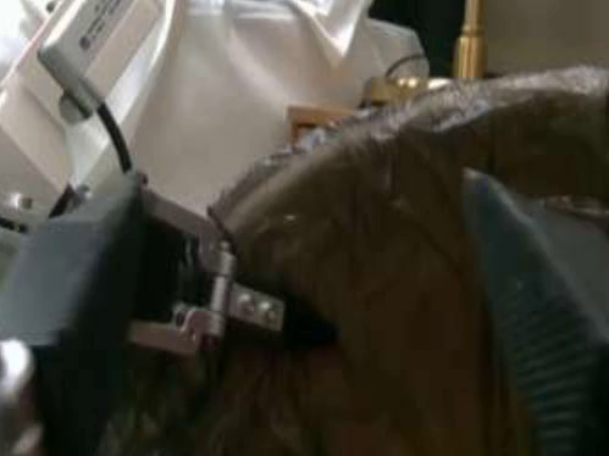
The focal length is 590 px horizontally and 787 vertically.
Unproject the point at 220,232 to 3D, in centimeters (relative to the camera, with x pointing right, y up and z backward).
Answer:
(-3.2, -0.1, -22.0)

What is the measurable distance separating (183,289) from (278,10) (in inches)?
17.08

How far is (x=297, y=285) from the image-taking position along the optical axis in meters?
0.22

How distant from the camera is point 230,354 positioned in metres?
0.23

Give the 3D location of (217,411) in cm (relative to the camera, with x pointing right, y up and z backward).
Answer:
(-3.5, -5.3, -23.0)

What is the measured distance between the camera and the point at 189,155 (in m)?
0.57

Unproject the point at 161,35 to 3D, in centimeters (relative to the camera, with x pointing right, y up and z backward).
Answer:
(-11.3, 11.3, -45.5)

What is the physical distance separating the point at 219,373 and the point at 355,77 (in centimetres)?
47.3

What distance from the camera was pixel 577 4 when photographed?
2.274ft

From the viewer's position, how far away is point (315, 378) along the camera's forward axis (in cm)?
22.8

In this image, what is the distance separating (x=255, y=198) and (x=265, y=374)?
52mm

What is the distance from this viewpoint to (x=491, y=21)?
2.539 ft

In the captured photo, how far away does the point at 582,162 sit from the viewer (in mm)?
176

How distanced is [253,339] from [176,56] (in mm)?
365

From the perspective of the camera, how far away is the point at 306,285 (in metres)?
0.22

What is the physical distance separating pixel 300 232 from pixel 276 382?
4.7 cm

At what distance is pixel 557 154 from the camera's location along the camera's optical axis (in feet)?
0.58

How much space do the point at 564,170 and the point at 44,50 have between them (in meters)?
0.32
